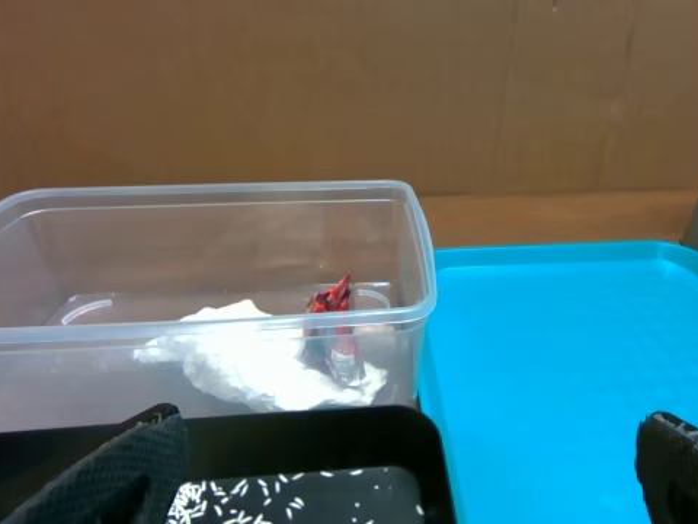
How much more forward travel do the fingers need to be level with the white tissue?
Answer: Roughly 5.3 inches ahead of the tips.
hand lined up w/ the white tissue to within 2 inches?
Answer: nope
